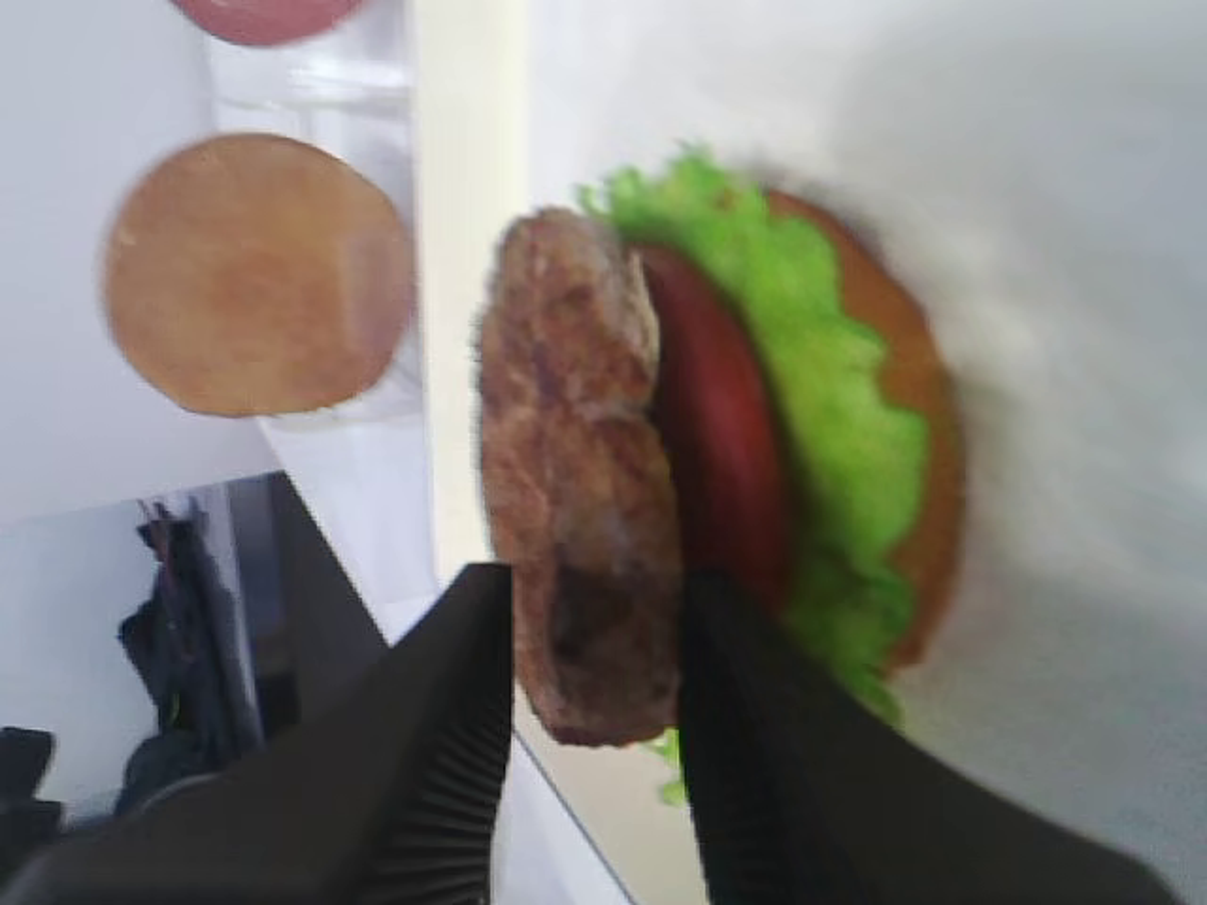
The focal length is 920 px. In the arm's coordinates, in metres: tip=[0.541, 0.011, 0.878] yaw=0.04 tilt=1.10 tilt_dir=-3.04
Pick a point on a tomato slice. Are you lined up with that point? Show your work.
Tomato slice: at (727, 453)
Where the gripper would land, going straight down: (605, 612)
Error right in the image ≈ -0.004 m
Error up in the image ≈ 0.017 m
Image right, in the arm's axes = (cos(yaw), sin(yaw)) = (cos(0.04), sin(0.04)) = (0.999, 0.040)
Image up, in the arm's axes = (-sin(yaw), cos(yaw)) = (-0.040, 0.999)
Move = error right · image right + error up · image up = -0.004 · (0.999, 0.040) + 0.017 · (-0.040, 0.999) = (-0.005, 0.017) m
Target = tip + move = (0.541, 0.011) + (-0.005, 0.017) = (0.536, 0.028) m
Distance to move = √((-0.005)² + 0.017²) = 0.018 m
Lined up (within 0.02 m)? 0.018 < 0.02, so yes
